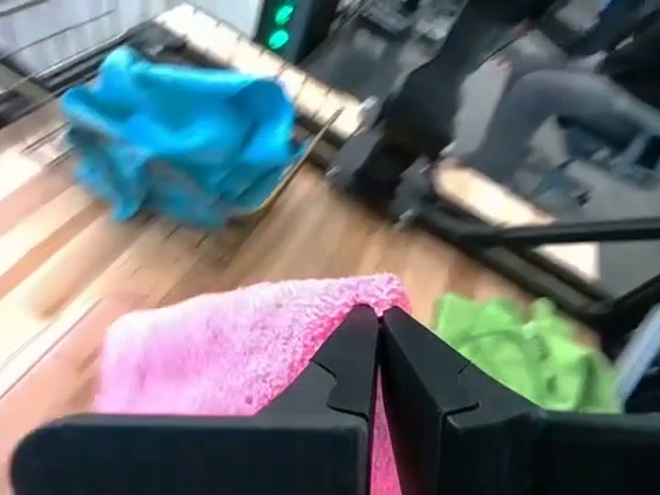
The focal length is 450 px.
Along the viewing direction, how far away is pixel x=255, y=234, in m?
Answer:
Pixel x=255, y=234 sits about 0.492 meters away.
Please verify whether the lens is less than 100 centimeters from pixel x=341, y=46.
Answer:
no
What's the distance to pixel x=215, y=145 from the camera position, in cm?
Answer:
Depth: 41.1 centimeters.
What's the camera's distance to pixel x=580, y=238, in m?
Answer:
I'd say 0.505 meters.
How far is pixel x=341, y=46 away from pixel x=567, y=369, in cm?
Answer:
About 210.6 centimeters apart.
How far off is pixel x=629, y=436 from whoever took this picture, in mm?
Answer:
I'd estimate 35 millimeters.
